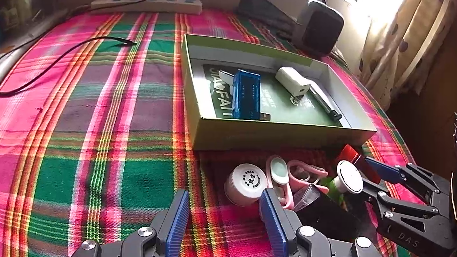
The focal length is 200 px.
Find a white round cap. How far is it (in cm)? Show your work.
Position in the image: (244, 185)
Opposite edges: (233, 203), (258, 166)
Size in pixels = √((258 − 233)² + (203 − 166)²) = 45 px
Real size ≈ 3.1 cm
Depth = focal length × real size / size in pixels = 200 × 3.1 / 45 = 13.8 cm
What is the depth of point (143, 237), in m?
0.07
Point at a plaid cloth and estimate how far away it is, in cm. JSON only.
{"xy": [76, 158], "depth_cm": 12.0}
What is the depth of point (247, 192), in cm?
12.5
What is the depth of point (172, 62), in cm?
22.2
